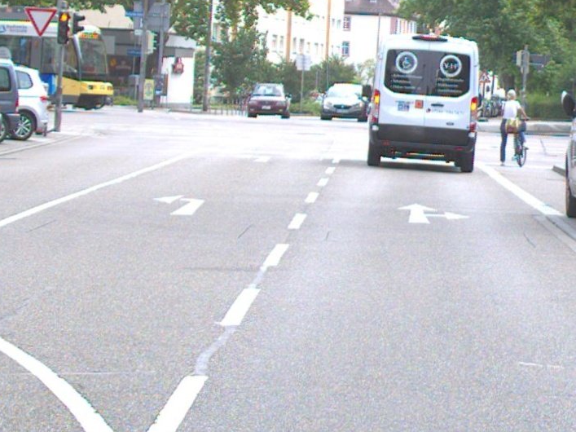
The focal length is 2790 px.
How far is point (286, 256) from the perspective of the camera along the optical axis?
932 inches

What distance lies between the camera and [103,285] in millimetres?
19931

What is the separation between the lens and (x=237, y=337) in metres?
16.2

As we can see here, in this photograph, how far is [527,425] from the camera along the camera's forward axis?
12.4 metres

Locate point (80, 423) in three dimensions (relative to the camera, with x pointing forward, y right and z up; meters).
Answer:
(12.20, -0.90, -0.89)

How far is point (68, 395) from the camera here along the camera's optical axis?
13.1 meters

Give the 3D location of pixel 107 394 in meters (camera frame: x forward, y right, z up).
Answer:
(13.18, -0.85, -0.83)

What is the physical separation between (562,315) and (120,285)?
341cm

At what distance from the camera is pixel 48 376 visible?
13855 mm

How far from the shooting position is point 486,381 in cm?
1415

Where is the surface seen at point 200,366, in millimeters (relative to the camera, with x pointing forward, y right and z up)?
(14644, -458, -779)

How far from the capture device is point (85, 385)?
13502 millimetres

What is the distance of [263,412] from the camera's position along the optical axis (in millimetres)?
12702
